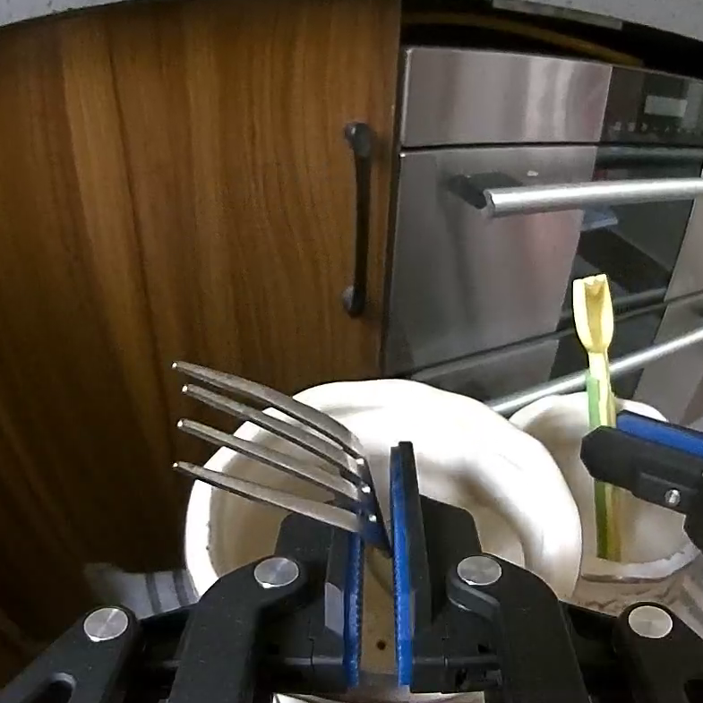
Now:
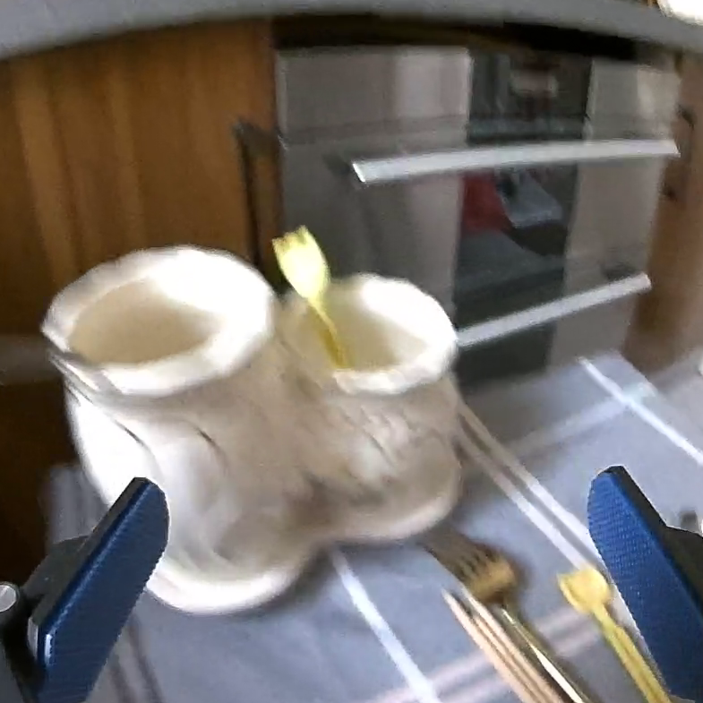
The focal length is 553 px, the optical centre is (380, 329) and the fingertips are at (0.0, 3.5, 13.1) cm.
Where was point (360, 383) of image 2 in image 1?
[631, 572]
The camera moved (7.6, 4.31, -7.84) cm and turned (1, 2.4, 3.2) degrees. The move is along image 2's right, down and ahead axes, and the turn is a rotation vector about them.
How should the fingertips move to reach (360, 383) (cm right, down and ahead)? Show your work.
Match in image 1: (631, 572)
Lens distortion: too large to triangulate
Estimated depth ≈ 21.4 cm
Right of the camera = (x - centre x) * depth / focal length = (360 - 380) * 21.4 / 553 = -0.8 cm
Down from the camera = (y - centre y) * depth / focal length = (383 - 329) * 21.4 / 553 = 2.1 cm
Offset = (right, down, depth) - fingertips = (-0.8, 2.1, 21.4) - (0.0, 3.5, 13.1) = (-0.8, -1.4, 8.3) cm
If I closed now, would that point be between the fingertips? no
